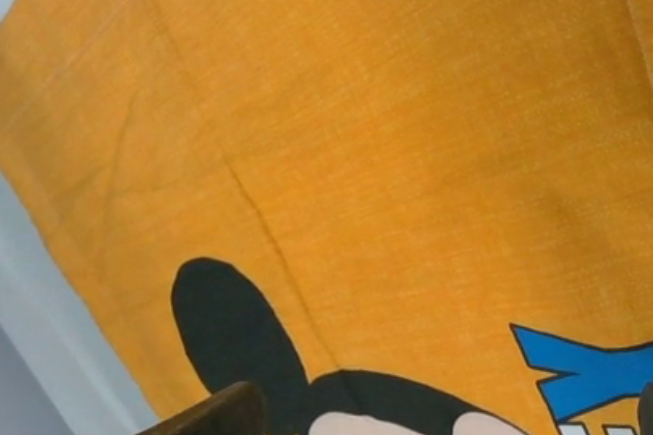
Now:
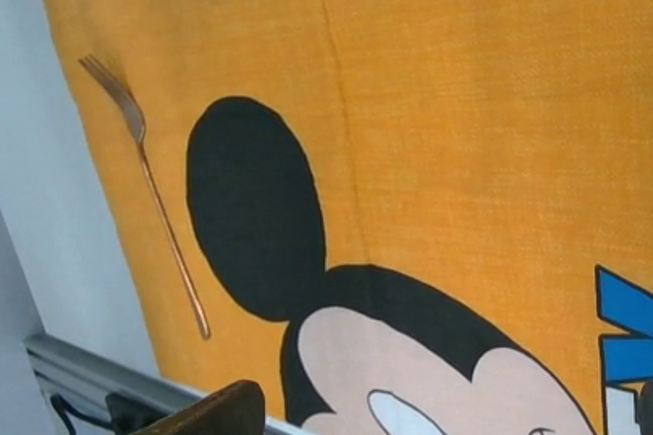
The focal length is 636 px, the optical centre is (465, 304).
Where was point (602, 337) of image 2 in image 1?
[538, 383]
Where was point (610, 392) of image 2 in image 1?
[563, 429]
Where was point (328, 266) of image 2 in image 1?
[310, 379]
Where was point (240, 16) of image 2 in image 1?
[176, 195]
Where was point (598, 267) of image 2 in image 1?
[511, 325]
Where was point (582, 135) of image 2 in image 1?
[456, 220]
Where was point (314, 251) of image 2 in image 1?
[295, 370]
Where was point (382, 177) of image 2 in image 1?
[323, 295]
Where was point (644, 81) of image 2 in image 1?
[483, 166]
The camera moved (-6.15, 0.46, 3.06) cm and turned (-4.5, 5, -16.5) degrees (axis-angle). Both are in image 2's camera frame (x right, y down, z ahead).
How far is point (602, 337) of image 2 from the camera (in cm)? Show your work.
Same point in image 1: (538, 383)
Lens distortion: small
Without the rotation = (538, 383) rotated by (4.5, -5, 16.5) degrees = (465, 342)
Shift in x = 465 - 602 = -137 px
Pixels from centre = 465 - 465 = 0 px
Depth = (focal length * move right - pixels from centre * move ahead) / shift = (636 * (-6.15) - 0 * 3.06) / (-137) = (-3911.4 - 0) / (-137) = -3911.4 / (-137) = 28.6 cm
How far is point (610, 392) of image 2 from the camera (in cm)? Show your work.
Same point in image 1: (563, 429)
Lens distortion: small
Without the rotation = (563, 429) rotated by (4.5, -5, 16.5) degrees = (475, 392)
Shift in x = 475 - 610 = -135 px
Pixels from centre = 475 - 465 = 10 px
Depth = (focal length * move right - pixels from centre * move ahead) / shift = (636 * (-6.15) - 10 * 3.06) / (-135) = (-3911.4 - 30.6) / (-135) = -3942 / (-135) = 29.2 cm
